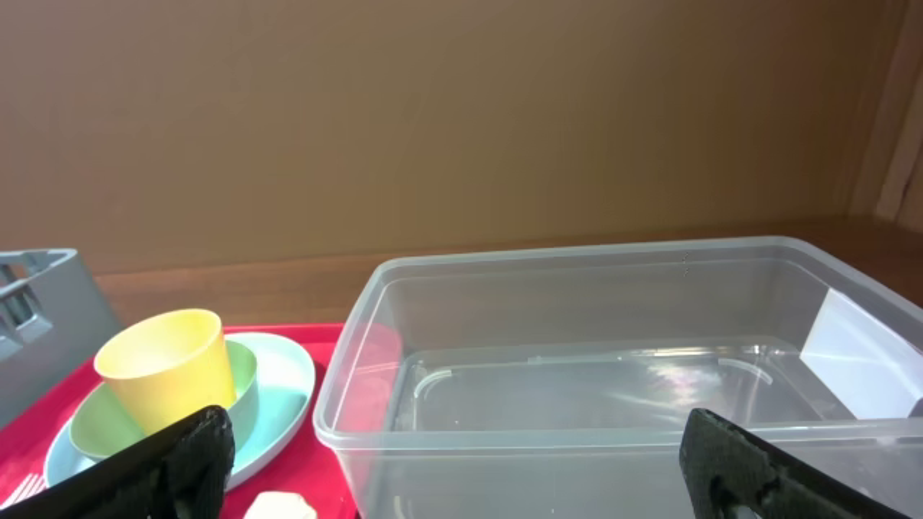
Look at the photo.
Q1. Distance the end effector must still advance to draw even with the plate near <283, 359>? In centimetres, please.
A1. Estimated 25.3 cm.

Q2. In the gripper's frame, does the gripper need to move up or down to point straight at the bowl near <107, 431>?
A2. In the end effector's frame, the vertical direction toward the bowl near <107, 431> is down.

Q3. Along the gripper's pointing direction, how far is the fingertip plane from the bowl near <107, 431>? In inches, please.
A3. 6.2 in ahead.

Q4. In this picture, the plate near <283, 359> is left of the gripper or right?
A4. Easy: left.

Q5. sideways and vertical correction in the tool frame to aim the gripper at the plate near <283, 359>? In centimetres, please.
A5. Move 15.0 cm to the left and 17.3 cm down.

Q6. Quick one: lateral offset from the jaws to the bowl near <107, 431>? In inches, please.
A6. It comes to 9.1 in to the left.

